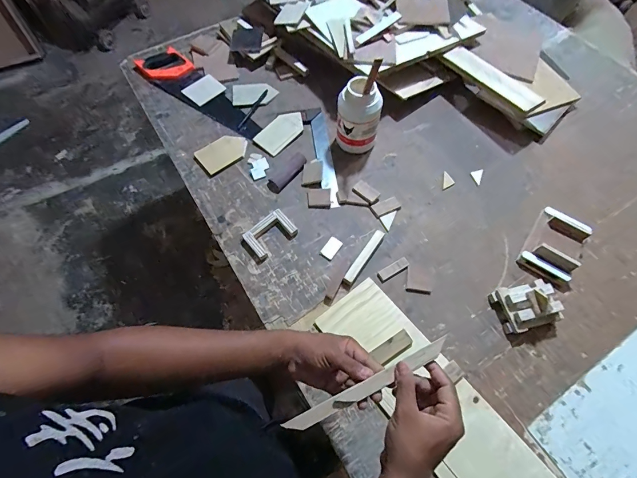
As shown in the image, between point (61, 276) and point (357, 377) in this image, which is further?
point (61, 276)

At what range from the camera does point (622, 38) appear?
155.1 centimetres

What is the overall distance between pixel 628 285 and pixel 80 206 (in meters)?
2.08

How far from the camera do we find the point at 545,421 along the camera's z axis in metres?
0.56

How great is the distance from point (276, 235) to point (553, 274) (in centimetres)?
55.6

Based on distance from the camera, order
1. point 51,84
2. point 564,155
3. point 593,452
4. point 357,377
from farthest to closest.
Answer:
point 51,84, point 564,155, point 593,452, point 357,377

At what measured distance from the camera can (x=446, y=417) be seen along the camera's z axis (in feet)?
1.23

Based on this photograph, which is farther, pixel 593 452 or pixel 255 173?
pixel 255 173

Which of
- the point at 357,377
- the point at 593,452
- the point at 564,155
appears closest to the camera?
the point at 357,377

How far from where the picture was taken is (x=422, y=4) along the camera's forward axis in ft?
2.89

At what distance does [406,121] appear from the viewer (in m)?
0.86

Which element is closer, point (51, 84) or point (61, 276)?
point (61, 276)

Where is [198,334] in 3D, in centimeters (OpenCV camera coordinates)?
(-15.8, 12.6, 44.5)

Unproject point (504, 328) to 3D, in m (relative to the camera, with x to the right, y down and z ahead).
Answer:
(0.346, 0.167, 0.630)

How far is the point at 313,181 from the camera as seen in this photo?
778mm

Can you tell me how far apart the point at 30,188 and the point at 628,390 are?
7.701ft

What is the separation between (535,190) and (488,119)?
21.8cm

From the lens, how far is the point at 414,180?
0.79 meters

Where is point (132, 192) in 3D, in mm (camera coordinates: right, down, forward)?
(-954, -237, 1738)

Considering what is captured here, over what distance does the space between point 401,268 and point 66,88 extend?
7.109ft

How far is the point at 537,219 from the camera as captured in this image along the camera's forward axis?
715 mm

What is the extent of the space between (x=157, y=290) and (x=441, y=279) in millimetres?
1343

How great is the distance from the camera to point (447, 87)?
884 mm
